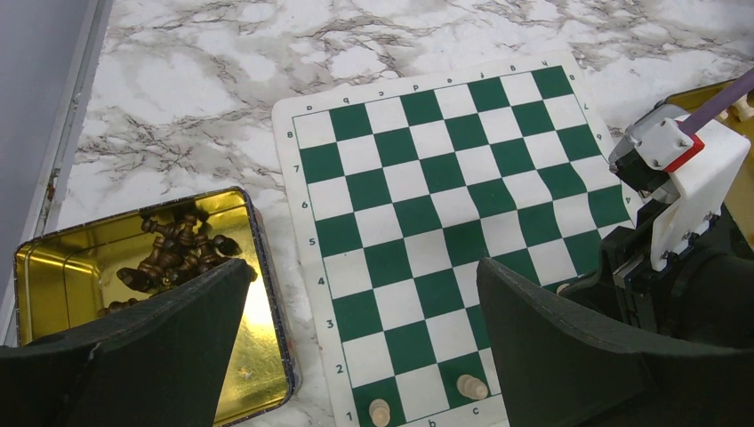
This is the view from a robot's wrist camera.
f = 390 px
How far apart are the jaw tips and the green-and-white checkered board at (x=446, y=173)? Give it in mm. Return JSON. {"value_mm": 244}
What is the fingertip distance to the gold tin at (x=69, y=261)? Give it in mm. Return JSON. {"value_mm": 301}
